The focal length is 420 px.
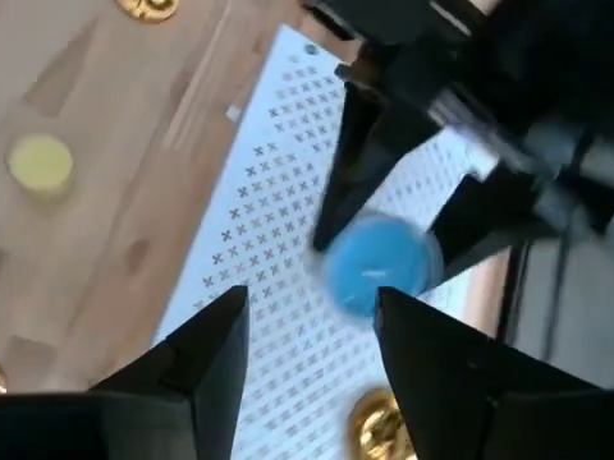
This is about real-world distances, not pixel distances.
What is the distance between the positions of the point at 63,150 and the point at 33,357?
0.179 m

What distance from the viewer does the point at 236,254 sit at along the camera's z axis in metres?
0.273

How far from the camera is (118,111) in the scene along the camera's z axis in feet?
1.303

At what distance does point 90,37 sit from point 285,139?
252mm

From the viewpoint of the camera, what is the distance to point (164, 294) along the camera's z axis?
0.395 meters

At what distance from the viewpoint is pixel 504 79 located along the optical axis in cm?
15.5

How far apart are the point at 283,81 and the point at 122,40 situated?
21.4 centimetres

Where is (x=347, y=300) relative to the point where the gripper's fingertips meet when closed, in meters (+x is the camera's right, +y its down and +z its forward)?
(0.015, 0.013, 0.077)

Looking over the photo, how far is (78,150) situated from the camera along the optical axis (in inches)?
14.80

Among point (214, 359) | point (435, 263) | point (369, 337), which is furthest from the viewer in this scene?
point (369, 337)

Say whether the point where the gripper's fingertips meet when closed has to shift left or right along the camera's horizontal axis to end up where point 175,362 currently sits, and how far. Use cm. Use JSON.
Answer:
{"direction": "left", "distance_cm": 2.4}

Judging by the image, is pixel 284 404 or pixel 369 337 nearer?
pixel 284 404

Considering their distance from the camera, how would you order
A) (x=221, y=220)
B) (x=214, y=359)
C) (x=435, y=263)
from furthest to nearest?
1. (x=221, y=220)
2. (x=435, y=263)
3. (x=214, y=359)

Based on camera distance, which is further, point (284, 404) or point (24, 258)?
point (24, 258)

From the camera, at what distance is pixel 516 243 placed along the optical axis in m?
0.195

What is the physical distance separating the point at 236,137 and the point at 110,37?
230 millimetres

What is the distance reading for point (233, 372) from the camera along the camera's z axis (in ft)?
0.279

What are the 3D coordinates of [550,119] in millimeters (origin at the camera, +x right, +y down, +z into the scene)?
(91, -42, 162)

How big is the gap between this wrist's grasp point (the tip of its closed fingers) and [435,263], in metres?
0.101

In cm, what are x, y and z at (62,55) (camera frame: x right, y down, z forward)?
(-23.5, -16.8, 38.0)

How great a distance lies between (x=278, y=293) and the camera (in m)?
0.283

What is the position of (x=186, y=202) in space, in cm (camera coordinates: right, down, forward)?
(-12.4, -2.8, 41.6)

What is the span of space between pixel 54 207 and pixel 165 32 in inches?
8.54

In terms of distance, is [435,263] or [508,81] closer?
[508,81]

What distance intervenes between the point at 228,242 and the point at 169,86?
0.238 metres

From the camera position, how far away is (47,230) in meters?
0.356

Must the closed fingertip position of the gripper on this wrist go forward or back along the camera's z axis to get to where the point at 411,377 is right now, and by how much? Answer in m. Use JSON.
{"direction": "back", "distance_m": 0.023}
